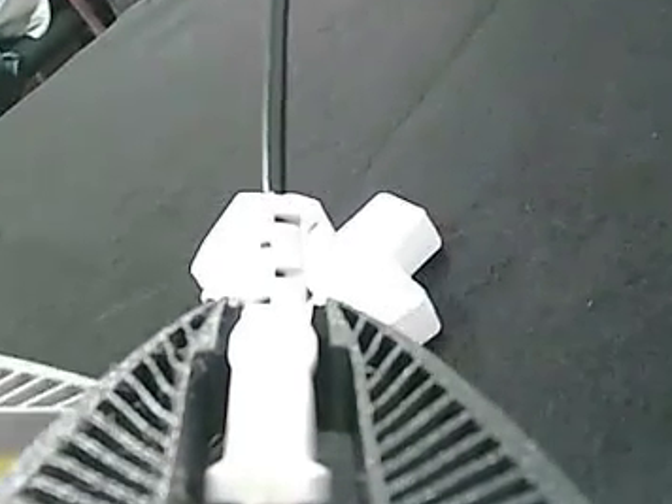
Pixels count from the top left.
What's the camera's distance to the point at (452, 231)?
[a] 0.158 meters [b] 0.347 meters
[b]
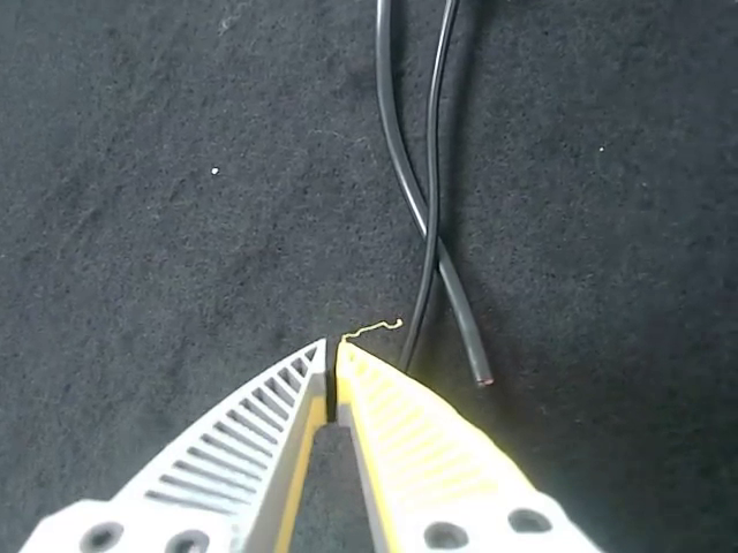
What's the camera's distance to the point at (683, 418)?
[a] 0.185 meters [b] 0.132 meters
[b]
